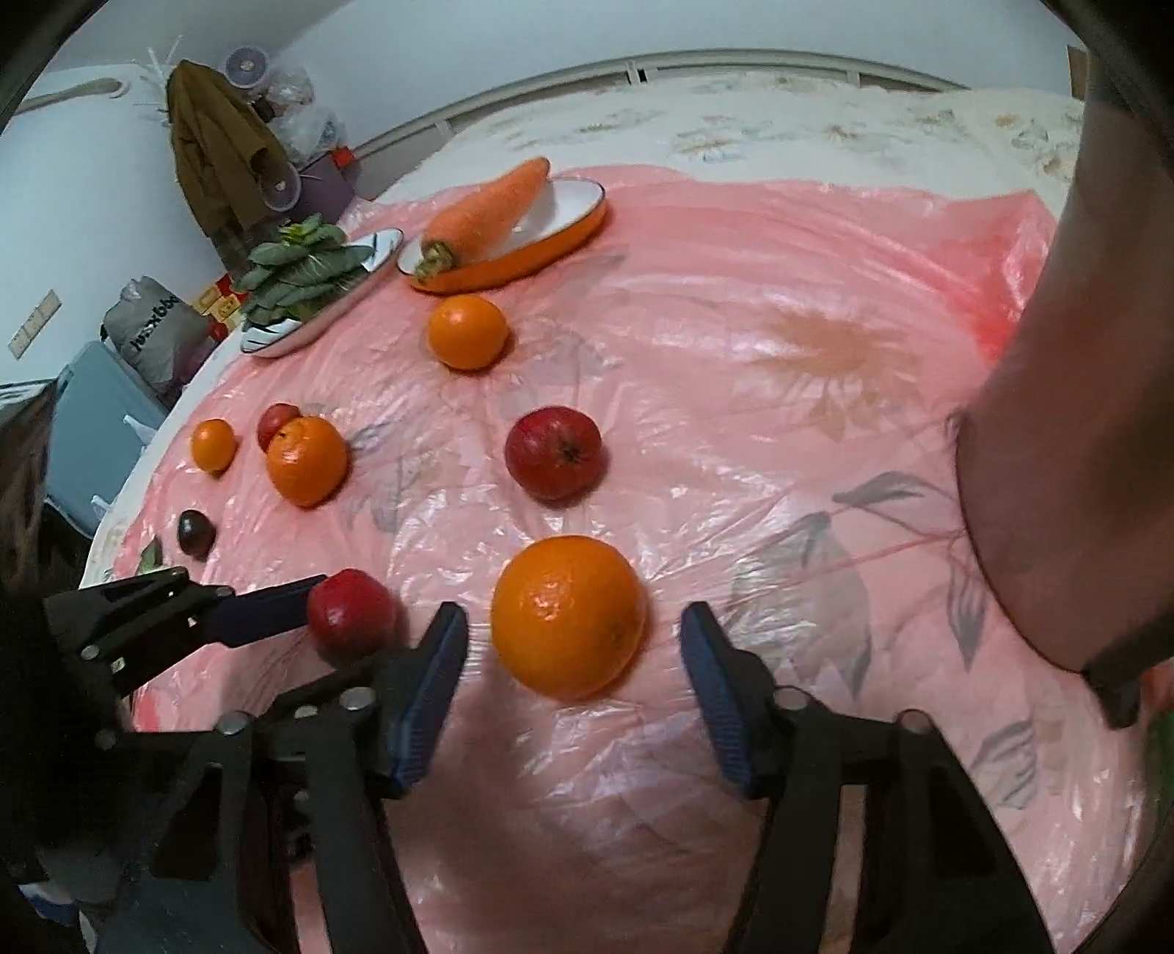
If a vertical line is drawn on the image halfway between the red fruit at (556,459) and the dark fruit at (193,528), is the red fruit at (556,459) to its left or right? right
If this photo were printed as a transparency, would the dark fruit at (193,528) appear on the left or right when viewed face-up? left
